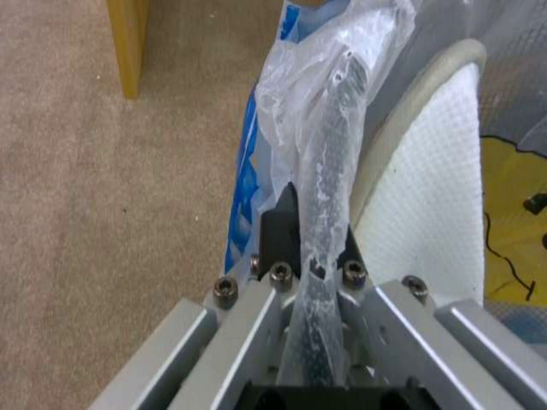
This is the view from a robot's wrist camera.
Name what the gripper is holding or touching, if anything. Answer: A clear, crinkled plastic bag or wrapper.
depth check: the white slipper at (433, 200) vs pixel (39, 110), which is farther Answer: pixel (39, 110)
Give the 3D distance separating pixel (39, 110) and the white slipper at (433, 200). Answer: about 24.1 inches
Measure how much further back pixel (174, 99) is relative to pixel (146, 319). Answer: about 7.7 inches
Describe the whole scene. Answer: A silver and black gripper reaches in from the bottom, with crinkled clear plastic between its fingers. Beside it are a blue and white plastic package, a white quilted item with a beige edge, and a yellow item with black markings. A brown carpet fills the left side, with a piece of yellowish wood at the top.
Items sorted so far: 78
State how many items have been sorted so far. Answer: So far, 78 items have been sorted.
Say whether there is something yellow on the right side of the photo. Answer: Yes, there is.
Let me know the depth of pixel (245, 72). Answer: about 26.0 inches
